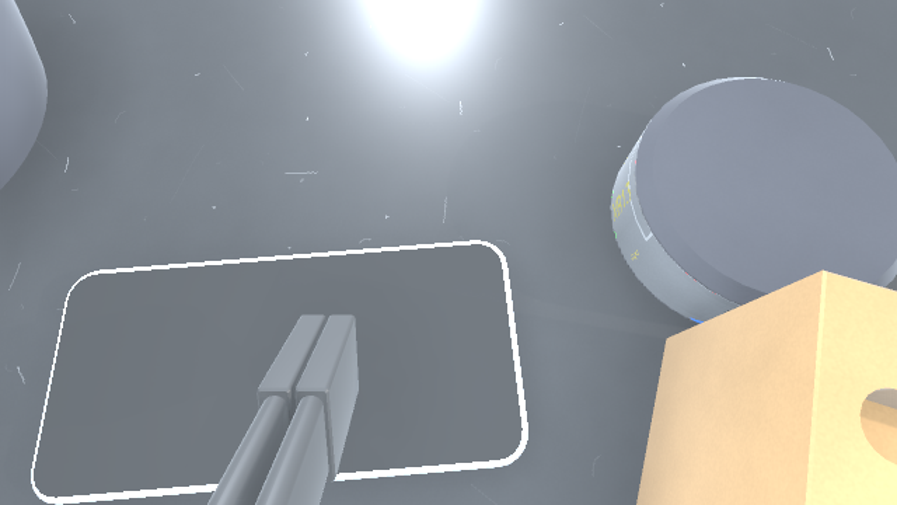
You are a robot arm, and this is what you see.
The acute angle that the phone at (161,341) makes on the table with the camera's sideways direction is 4 deg.
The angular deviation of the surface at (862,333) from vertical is 90 deg.
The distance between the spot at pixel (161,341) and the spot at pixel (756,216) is 19.5 centimeters.
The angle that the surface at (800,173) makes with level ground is 0 deg.
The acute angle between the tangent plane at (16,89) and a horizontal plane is 69 deg.
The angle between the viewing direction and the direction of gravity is 20 deg.
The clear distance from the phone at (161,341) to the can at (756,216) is 4.2 centimeters.
